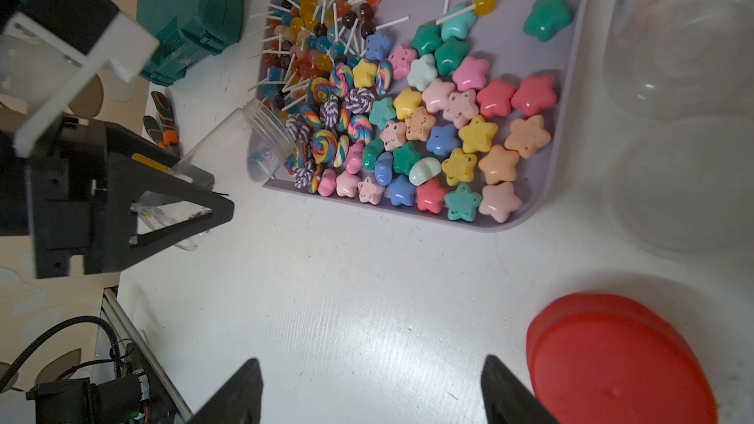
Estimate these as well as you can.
<question>Along the direction of approach, how far does the tray seen at (519, 56) lie ahead of the tips?
A: 41.9 cm
B: 14.1 cm
C: 8.2 cm
D: 24.3 cm</question>
<answer>B</answer>
<question>what's the side-to-side gap from the fingers to the red lid
A: right by 11.2 cm
B: left by 11.2 cm</question>
<answer>A</answer>
<question>Please state the horizontal and vertical adjustment that aligns the gripper's axis with the tray seen at (519, 56).
A: left by 9.8 cm, down by 9.4 cm
B: left by 9.8 cm, up by 9.4 cm
C: right by 9.8 cm, down by 9.4 cm
D: right by 9.8 cm, up by 9.4 cm</question>
<answer>D</answer>
